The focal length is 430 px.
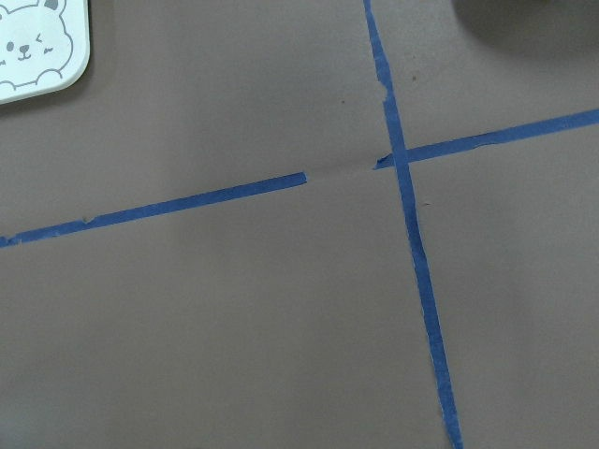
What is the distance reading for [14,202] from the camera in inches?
15.25

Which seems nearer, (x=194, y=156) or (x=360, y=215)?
(x=360, y=215)

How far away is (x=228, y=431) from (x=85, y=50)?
34.4cm

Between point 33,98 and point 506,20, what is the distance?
404 millimetres

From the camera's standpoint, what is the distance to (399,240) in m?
0.317

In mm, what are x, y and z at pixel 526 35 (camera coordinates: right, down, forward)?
(163, -136, 312)

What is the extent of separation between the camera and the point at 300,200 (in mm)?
335

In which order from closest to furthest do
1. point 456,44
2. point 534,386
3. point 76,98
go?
point 534,386 → point 456,44 → point 76,98

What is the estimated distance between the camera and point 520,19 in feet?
1.031

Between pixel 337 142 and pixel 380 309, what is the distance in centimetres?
12.9

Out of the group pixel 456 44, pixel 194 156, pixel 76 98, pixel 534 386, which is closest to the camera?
pixel 534 386

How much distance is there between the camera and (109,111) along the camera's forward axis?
0.376 metres

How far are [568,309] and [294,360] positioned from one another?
0.193 metres

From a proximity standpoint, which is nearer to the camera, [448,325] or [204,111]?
[448,325]

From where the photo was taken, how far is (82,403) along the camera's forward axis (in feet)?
1.167

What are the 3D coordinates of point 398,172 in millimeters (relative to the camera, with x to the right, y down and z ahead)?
(72, -38, 322)

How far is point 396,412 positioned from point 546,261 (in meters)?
0.148

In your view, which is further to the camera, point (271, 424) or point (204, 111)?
point (204, 111)

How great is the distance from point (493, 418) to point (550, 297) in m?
0.091

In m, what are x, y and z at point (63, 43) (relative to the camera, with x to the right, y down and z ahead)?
(-0.214, -0.162, 0.389)

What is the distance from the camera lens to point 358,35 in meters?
0.337

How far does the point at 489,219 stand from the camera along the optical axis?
1.003 feet

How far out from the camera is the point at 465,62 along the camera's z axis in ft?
1.047
